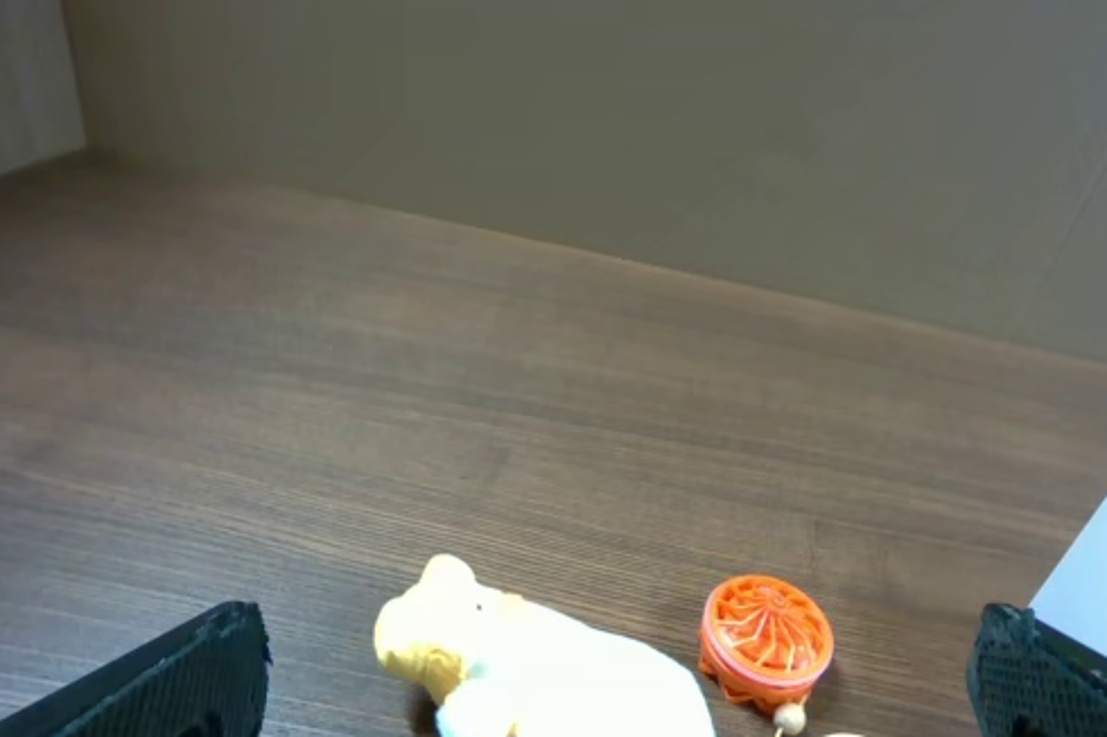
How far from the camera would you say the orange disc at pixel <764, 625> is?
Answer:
I'd say 11.4 inches.
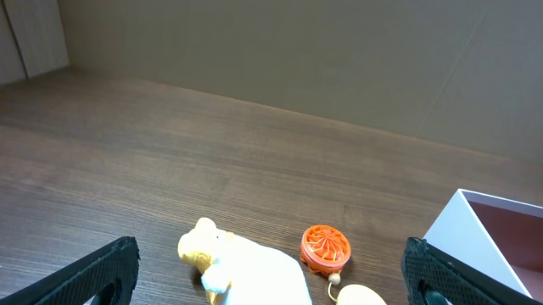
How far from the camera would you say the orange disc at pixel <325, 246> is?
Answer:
I'd say 11.3 inches.
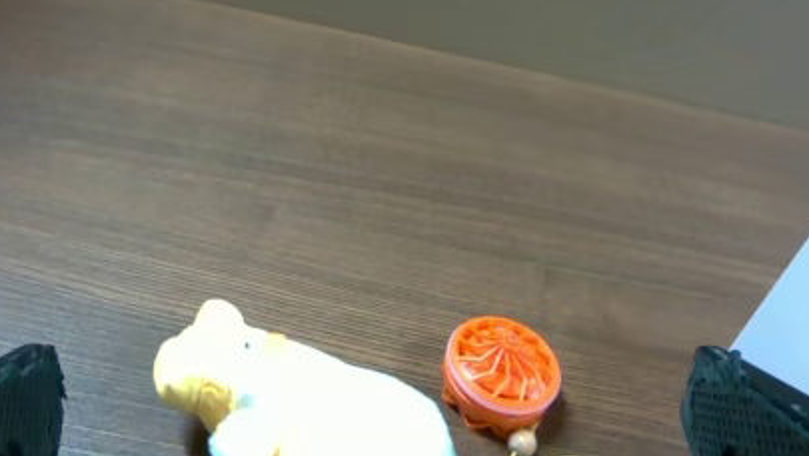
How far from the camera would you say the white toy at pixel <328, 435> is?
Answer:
I'd say 7.7 inches.
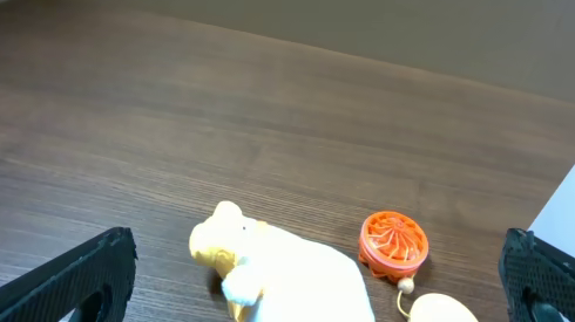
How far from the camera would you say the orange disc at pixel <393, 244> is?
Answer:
I'd say 11.2 inches.
